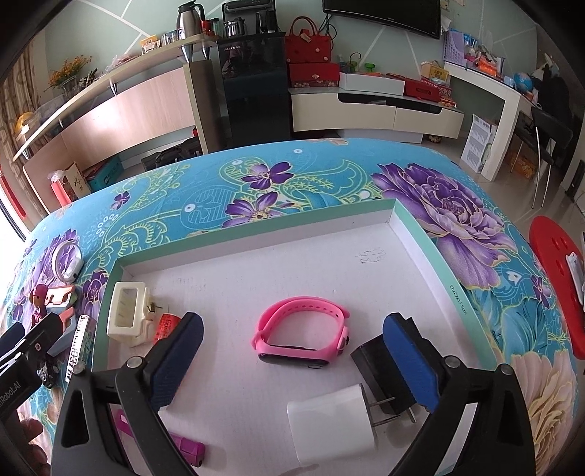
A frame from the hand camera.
Estimate the true distance between pixel (342, 417) and pixel (223, 234).
A. 166 mm B. 76 mm
-> A.
Work out how far pixel (453, 248) is from the camera's viewpoint.
A. 56 mm B. 191 mm C. 103 mm
-> B.
how far between pixel (224, 178) and pixel (418, 105)
A. 709 mm B. 1480 mm
-> B.
Determine the distance from pixel (453, 248) to pixel (464, 212).
A. 79 mm B. 25 mm C. 44 mm
-> A.
I want to know how far pixel (418, 105) is from the camera.
A. 1064 mm B. 1673 mm
-> A.
Is pixel (223, 234) at a shallower depth than pixel (342, 417)?
A. Yes B. No
-> B.
If I'm looking through this camera, how far away is pixel (464, 212)?
A. 224 mm B. 439 mm
-> A.
What's the depth of pixel (240, 271) in this frame?
A. 293 mm B. 84 mm C. 193 mm D. 127 mm
-> C.
